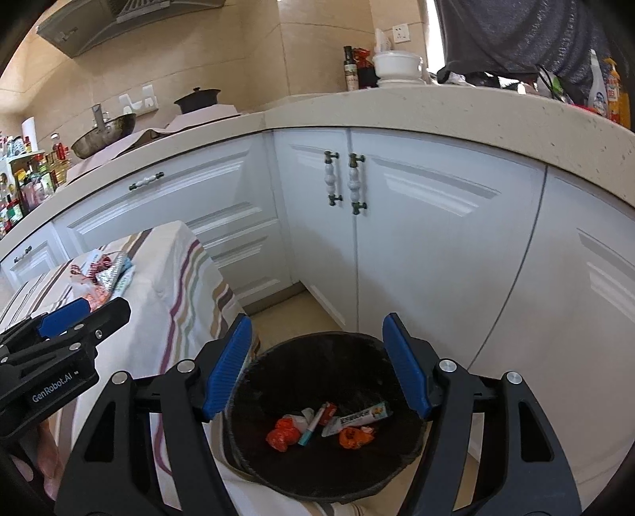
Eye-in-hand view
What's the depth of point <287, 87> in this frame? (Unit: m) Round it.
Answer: 0.71 m
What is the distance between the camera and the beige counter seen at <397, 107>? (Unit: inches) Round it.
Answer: 10 in
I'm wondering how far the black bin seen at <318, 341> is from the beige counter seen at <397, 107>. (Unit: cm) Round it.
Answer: 37 cm
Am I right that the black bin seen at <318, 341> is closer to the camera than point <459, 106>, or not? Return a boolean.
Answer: False
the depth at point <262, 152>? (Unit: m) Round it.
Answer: 0.72 m
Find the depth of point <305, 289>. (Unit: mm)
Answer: 1114 mm
